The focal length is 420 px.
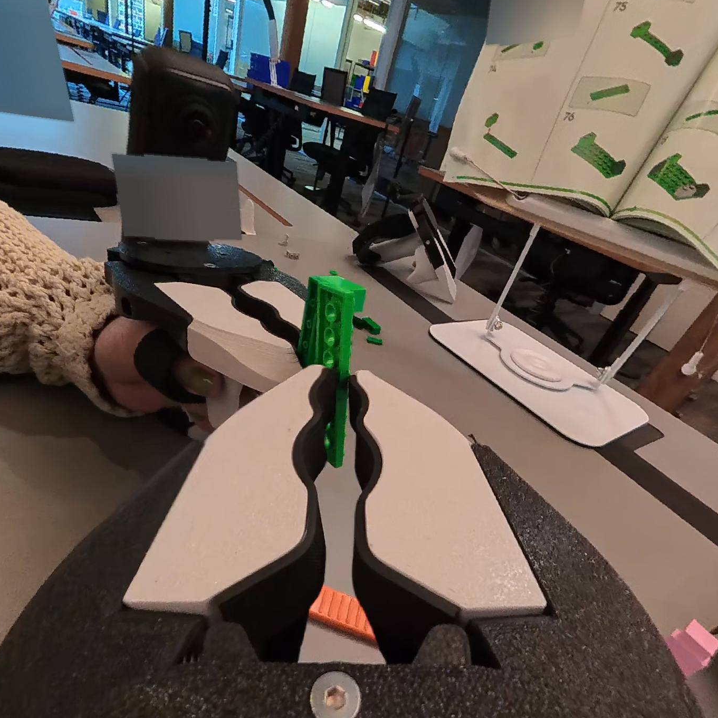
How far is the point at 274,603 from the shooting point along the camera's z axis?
6.4 centimetres

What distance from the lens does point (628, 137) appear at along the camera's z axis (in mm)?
381

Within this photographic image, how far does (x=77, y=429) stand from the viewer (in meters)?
0.243

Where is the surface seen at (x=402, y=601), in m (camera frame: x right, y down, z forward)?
(0.007, 0.039, 0.064)

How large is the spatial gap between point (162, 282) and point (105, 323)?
7.7 centimetres

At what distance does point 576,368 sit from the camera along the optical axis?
21.17 inches

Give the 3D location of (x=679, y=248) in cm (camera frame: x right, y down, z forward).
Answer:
(26.6, -8.8, 38.3)

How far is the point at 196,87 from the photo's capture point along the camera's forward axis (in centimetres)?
20.0

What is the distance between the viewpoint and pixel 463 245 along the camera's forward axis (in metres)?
2.583

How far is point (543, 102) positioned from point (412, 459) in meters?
0.434

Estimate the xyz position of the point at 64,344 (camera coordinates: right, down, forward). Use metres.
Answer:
(-0.162, -0.006, 0.228)

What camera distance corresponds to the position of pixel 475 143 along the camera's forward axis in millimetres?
455

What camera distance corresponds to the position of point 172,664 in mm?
50

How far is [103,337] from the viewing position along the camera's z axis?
0.227 m
